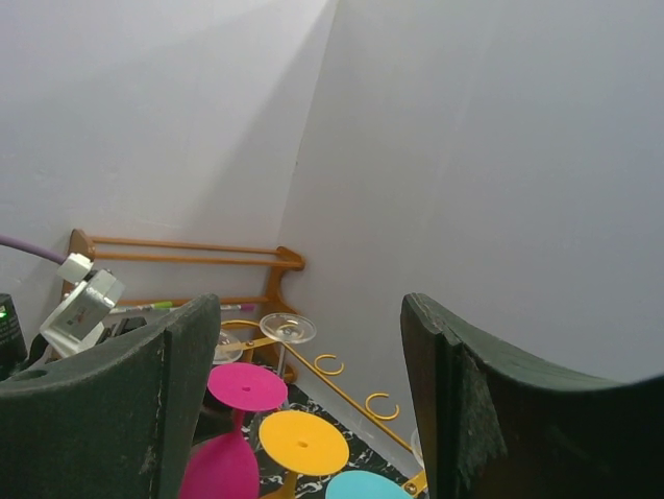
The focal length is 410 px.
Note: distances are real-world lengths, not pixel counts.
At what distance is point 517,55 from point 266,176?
1.902ft

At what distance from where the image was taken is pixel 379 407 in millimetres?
881

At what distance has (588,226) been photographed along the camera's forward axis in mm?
644

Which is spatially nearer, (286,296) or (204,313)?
(204,313)

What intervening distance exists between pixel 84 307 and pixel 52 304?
58.1cm

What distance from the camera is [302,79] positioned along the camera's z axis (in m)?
0.97

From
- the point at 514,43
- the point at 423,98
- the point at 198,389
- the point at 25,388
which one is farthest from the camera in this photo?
the point at 423,98

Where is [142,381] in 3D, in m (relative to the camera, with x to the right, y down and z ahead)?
(-0.041, 0.028, 0.087)

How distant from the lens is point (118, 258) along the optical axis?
79.2 centimetres

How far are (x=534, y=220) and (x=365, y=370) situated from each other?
469mm

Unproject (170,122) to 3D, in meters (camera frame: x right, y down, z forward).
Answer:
(-0.313, -0.245, 0.794)

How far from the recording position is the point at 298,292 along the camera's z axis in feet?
3.40

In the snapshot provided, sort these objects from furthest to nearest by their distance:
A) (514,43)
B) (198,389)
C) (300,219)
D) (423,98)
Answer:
1. (300,219)
2. (423,98)
3. (514,43)
4. (198,389)

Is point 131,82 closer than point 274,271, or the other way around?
point 131,82

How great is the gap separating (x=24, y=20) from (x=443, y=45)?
70.2 centimetres

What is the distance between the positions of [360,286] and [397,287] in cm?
9.6

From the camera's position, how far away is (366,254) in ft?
2.99

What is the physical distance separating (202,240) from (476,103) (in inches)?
25.06

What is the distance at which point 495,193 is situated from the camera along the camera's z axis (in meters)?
0.74

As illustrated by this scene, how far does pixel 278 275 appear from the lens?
41.97 inches

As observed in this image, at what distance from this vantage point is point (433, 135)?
0.81 metres

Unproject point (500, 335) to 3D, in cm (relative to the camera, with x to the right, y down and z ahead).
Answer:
(30.2, 15.4, 72.9)
